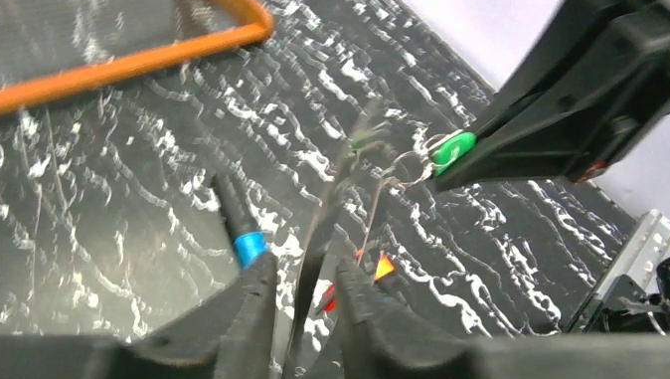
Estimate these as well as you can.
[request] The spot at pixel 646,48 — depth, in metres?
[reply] 0.190 m
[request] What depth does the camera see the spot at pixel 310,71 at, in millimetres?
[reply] 570 mm
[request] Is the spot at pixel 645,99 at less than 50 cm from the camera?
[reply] yes
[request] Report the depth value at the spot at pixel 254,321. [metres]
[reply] 0.089 m
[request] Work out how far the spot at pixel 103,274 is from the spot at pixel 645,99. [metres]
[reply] 0.365 m
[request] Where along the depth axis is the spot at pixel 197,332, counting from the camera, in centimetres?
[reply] 7.7 cm
